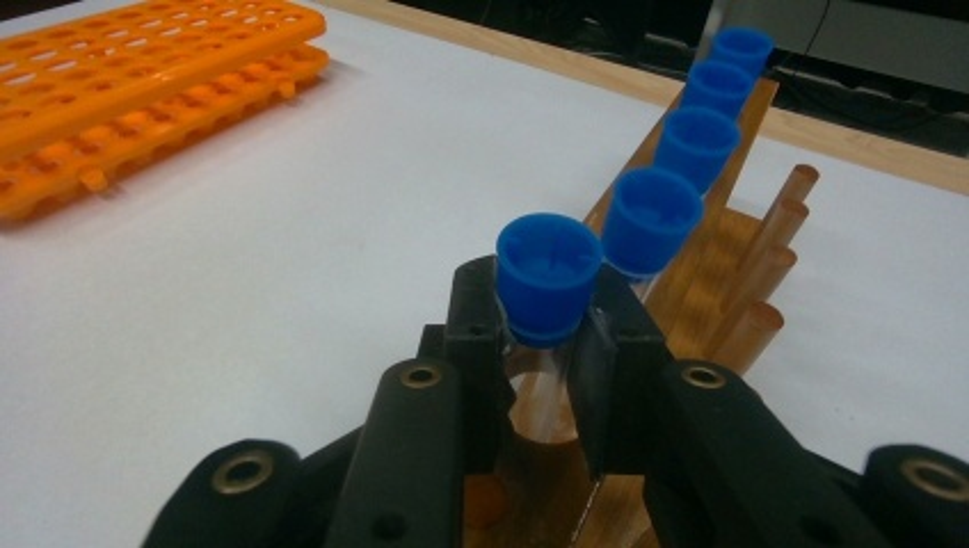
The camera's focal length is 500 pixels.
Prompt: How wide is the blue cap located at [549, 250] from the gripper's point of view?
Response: 0.6 in

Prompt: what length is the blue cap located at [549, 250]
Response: 0.9 in

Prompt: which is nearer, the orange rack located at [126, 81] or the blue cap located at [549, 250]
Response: the blue cap

